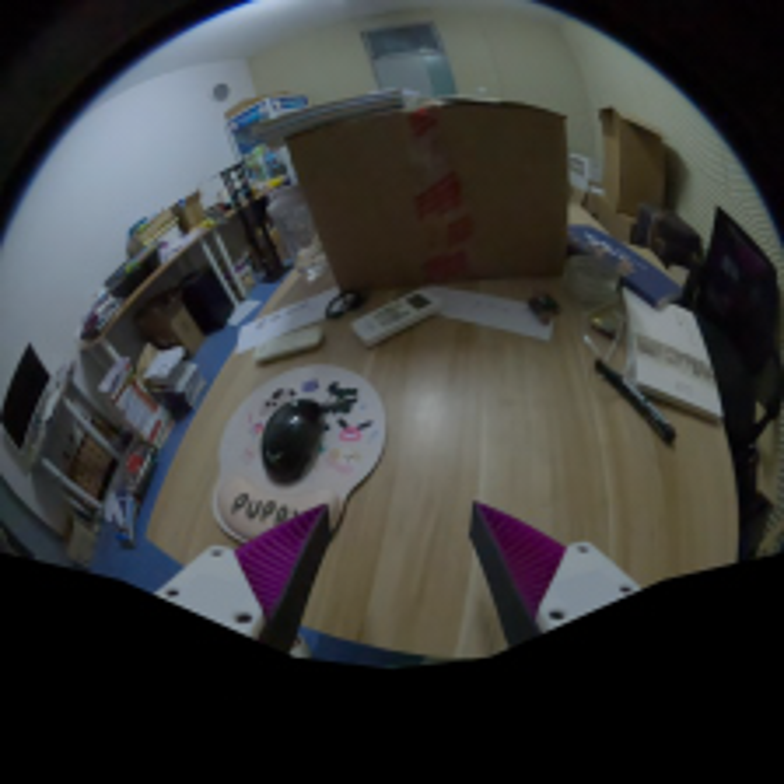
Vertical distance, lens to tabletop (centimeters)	28.0
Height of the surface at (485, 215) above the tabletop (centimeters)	12.3
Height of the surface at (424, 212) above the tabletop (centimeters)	13.6
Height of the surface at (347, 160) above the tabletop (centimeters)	24.3
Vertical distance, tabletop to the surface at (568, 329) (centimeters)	0.0
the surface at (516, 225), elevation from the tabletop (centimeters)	10.4
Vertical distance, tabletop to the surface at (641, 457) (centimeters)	0.0
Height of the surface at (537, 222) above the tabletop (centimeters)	11.0
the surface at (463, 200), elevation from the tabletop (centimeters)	15.1
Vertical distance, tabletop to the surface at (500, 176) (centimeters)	19.0
